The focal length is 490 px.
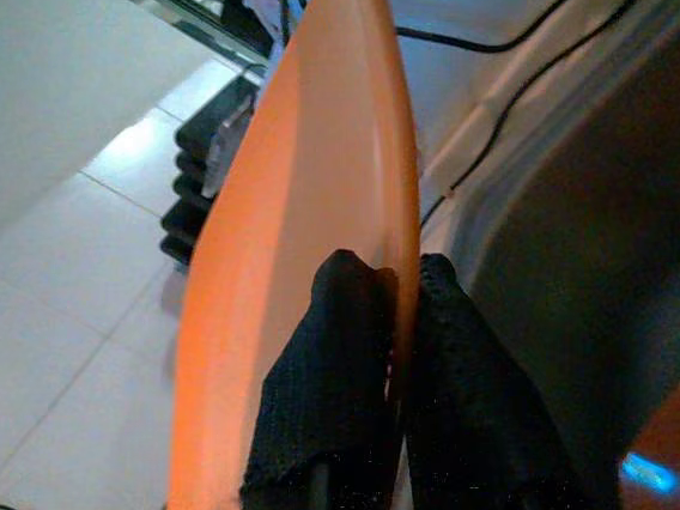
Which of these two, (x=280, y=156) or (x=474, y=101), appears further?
(x=474, y=101)

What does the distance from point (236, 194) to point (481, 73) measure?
0.276 metres

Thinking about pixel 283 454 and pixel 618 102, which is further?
pixel 618 102

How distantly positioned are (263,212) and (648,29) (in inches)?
10.21

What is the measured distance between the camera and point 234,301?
238 millimetres

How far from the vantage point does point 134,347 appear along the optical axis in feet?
3.183

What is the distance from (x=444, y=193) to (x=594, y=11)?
0.718 feet

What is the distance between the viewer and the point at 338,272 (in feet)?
0.265

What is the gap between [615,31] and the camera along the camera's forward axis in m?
0.317

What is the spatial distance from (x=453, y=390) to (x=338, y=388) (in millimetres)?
16

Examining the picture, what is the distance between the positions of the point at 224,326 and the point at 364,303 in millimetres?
180

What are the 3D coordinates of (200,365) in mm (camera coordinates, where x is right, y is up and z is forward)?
(-72, -57, 252)

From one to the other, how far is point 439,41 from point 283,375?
1.085 ft

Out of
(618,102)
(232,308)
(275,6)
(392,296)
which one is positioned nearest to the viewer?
(392,296)

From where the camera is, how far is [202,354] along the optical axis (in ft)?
0.829

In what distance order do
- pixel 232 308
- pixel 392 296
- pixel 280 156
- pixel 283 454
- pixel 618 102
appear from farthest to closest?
pixel 618 102
pixel 232 308
pixel 280 156
pixel 392 296
pixel 283 454

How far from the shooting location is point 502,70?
0.407m

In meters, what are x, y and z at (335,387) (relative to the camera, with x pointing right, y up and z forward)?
(-0.001, -0.017, 0.062)

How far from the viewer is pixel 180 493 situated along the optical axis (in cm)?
23.5

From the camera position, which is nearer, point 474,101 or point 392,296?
point 392,296

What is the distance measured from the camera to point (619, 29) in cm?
31.4

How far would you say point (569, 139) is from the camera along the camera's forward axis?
0.325m

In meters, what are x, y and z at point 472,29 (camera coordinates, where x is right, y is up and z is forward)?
(0.109, 0.187, 0.385)
